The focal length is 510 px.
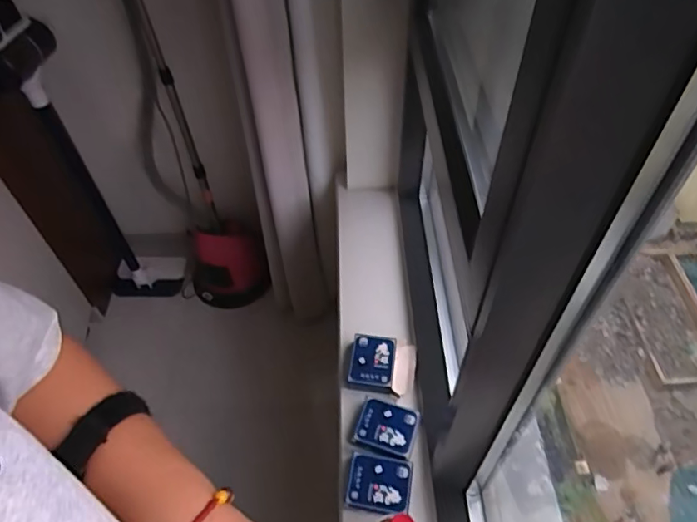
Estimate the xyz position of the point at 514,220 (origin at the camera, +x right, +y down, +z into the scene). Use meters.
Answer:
(0.135, -0.033, 0.413)

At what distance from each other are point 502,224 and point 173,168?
4.146 ft

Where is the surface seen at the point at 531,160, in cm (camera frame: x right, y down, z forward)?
(13.1, -7.3, 36.1)

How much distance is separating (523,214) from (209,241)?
1431mm

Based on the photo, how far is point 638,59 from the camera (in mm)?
262

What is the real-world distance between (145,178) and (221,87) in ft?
1.399

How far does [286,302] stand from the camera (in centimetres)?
173.1

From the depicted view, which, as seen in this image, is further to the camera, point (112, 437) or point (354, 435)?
point (354, 435)

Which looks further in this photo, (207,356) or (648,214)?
(207,356)

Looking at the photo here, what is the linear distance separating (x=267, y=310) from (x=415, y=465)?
968mm

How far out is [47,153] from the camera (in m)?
1.341

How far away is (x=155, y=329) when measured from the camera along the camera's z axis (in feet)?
5.872

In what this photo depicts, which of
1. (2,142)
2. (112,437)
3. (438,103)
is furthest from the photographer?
(2,142)

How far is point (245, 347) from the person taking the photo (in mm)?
1785

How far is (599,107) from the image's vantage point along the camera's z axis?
0.952ft

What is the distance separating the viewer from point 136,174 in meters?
1.585

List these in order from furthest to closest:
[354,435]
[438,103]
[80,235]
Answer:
[80,235], [438,103], [354,435]

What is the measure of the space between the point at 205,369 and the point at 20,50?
3.590 feet

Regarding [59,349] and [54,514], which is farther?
[59,349]

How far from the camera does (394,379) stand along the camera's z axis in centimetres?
100.2

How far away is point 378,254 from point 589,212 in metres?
1.030

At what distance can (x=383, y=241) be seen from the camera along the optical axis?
4.455ft

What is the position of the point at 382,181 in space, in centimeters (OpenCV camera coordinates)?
(8.7, -20.6, 130.7)
